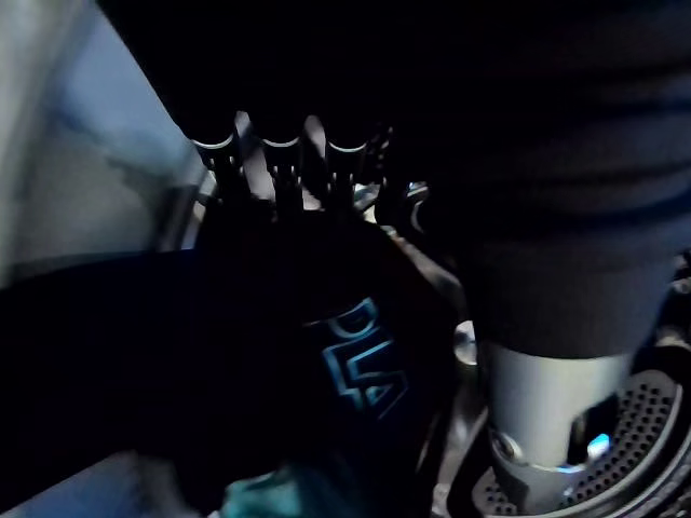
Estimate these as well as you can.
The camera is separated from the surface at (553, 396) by 6.0 cm.
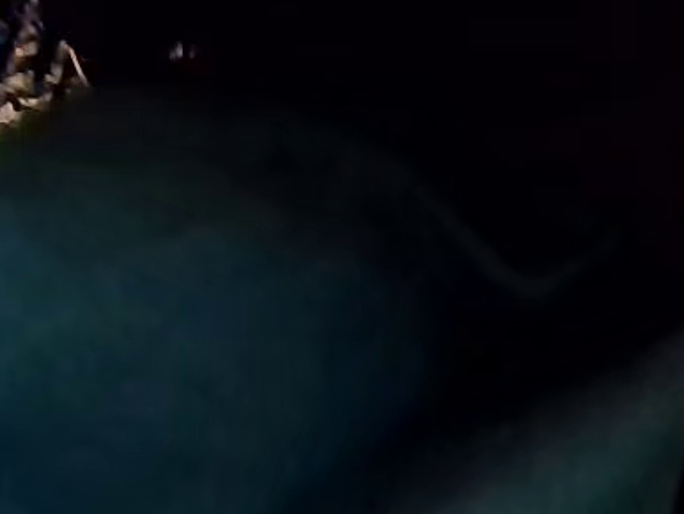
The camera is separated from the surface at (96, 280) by 5.7 cm.
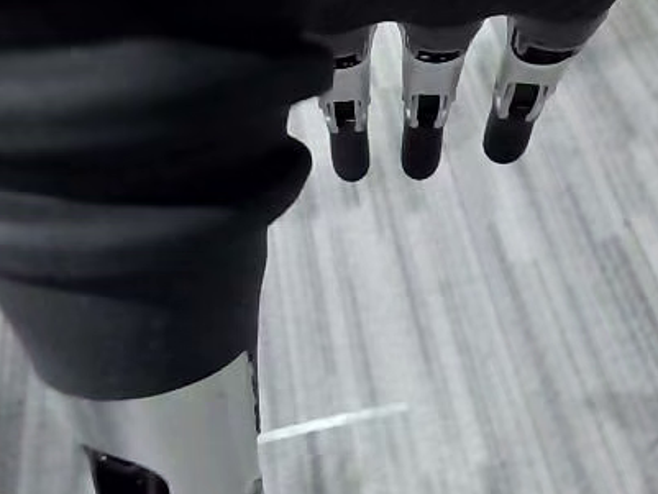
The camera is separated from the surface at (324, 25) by 6.0 cm.
